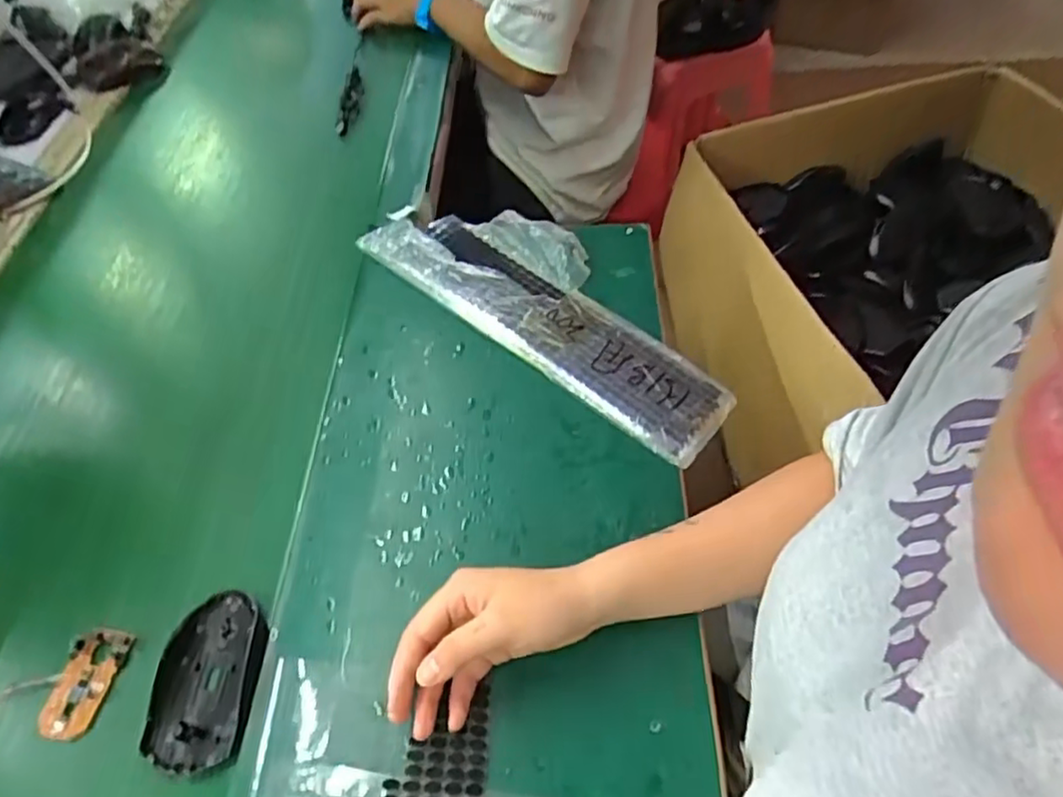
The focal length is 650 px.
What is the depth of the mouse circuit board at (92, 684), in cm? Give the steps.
Edges: (112, 629), (55, 741)
Physical size ≈ 8.5 cm
Size in the image = sqrt((112 - 55)^2 + (741 - 629)^2) = 126 px
Depth = focal length * physical size / size in the image = 650 * 8.5 / 126 = 43.8 cm
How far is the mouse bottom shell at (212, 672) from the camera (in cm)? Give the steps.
Edges: (229, 590), (181, 775)
Physical size ≈ 13.0 cm
Size in the image = sqrt((229 - 181)^2 + (775 - 590)^2) = 191 px
Depth = focal length * physical size / size in the image = 650 * 13.0 / 191 = 44.2 cm
